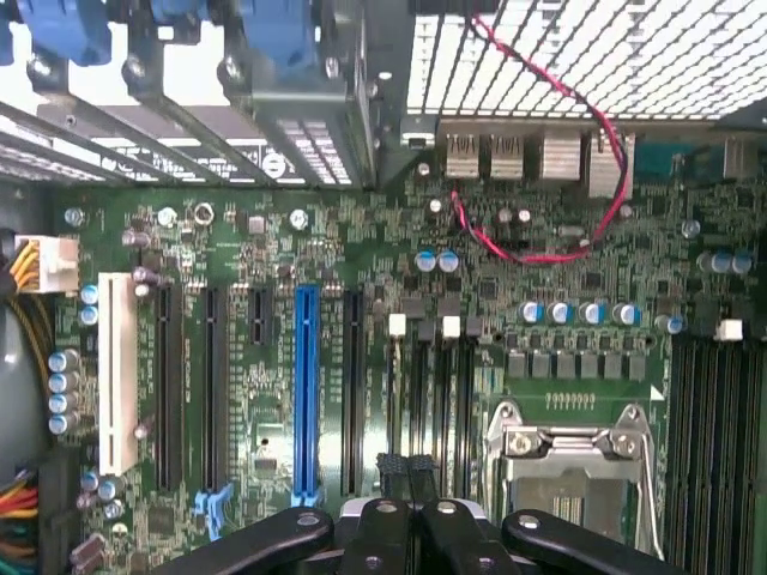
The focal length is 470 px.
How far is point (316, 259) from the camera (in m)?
0.208
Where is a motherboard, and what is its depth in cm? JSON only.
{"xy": [326, 330], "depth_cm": 21.0}
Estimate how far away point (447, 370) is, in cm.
20.8
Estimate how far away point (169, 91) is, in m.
0.100
